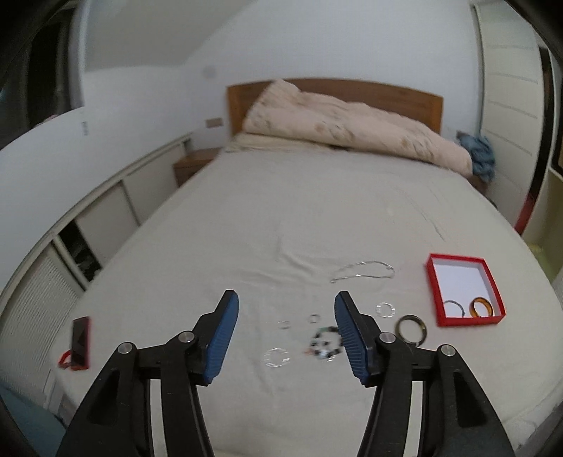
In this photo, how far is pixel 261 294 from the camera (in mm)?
469

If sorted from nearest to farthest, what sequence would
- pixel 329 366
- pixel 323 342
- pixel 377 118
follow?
pixel 329 366
pixel 323 342
pixel 377 118

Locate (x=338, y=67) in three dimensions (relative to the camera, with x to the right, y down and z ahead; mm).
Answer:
(411, -1329, 1255)

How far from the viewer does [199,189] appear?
0.952m

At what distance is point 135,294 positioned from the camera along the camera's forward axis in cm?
46.7

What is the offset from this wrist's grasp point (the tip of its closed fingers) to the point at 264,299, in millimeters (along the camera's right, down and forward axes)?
(-46, 96, 327)

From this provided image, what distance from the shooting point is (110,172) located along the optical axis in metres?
0.964

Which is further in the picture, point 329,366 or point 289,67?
point 289,67

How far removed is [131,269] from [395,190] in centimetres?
105.2

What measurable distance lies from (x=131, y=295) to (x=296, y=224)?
53.2 centimetres

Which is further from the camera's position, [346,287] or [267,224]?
[267,224]

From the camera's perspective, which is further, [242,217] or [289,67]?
[289,67]

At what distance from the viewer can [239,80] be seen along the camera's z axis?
1426 millimetres

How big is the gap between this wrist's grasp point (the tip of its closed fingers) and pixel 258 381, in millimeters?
283

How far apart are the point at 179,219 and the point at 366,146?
1139mm

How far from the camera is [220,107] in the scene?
160.4 centimetres

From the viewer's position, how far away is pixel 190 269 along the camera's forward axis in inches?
21.22

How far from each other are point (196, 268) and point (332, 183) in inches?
25.73

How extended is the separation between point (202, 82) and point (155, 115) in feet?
1.805

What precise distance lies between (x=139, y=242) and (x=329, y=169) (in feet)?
3.005

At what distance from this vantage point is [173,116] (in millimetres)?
1470

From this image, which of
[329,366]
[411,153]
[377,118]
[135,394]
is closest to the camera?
[135,394]

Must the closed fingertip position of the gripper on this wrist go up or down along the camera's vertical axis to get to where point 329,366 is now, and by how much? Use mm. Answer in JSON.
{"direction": "down", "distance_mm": 191}

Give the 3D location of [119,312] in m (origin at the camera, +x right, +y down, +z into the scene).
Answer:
(-0.428, 0.190, 0.415)

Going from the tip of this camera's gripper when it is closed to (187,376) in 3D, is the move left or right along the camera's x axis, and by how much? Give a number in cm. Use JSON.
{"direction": "left", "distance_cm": 3.1}

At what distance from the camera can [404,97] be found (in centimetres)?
126.2

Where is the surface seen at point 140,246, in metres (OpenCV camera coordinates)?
(-0.498, 0.027, 0.627)
